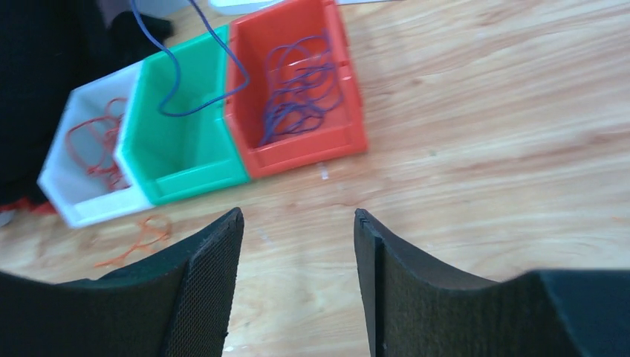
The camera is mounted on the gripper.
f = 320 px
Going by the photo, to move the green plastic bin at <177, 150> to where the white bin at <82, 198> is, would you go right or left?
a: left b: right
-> a
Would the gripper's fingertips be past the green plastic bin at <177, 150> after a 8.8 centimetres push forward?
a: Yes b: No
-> b
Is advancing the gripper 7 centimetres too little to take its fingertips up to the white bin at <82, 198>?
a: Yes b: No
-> a
